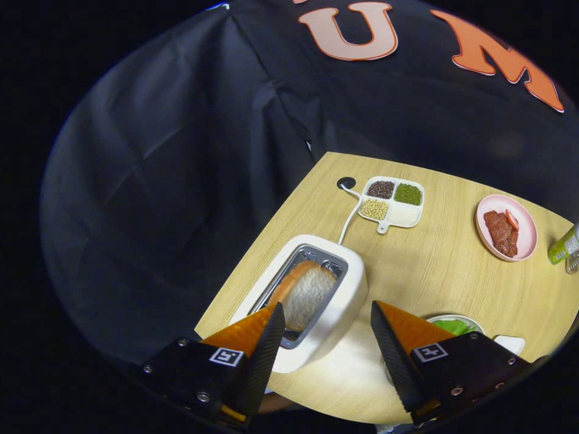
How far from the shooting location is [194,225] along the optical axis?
0.76m

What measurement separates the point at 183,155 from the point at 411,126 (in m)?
0.80

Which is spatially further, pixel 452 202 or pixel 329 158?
pixel 329 158

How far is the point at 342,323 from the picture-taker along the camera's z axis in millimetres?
214

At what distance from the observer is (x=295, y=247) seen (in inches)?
10.82

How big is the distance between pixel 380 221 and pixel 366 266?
0.400 ft

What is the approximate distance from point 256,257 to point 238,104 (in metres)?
0.68

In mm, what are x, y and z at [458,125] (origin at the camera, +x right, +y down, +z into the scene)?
(462, -319, 350)

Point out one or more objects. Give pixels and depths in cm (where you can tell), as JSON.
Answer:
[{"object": "wooden table", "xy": [441, 271], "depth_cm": 29.3}, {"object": "white plate", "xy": [447, 317], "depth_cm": 21.6}, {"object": "white divided dish", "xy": [401, 214], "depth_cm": 39.9}, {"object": "white toaster", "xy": [344, 283], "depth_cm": 21.0}, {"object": "green bottle", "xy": [569, 242]}]

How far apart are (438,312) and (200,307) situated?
39.44 inches

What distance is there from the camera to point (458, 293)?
0.25 meters

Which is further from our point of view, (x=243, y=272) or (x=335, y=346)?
(x=243, y=272)

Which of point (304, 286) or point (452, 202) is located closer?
point (304, 286)

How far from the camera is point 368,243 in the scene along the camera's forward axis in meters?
0.40

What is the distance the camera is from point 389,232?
39.9cm

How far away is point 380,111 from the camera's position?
21.28 inches

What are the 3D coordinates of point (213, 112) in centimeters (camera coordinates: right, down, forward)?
(-31.8, -46.1, 62.7)

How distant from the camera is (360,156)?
0.62 metres
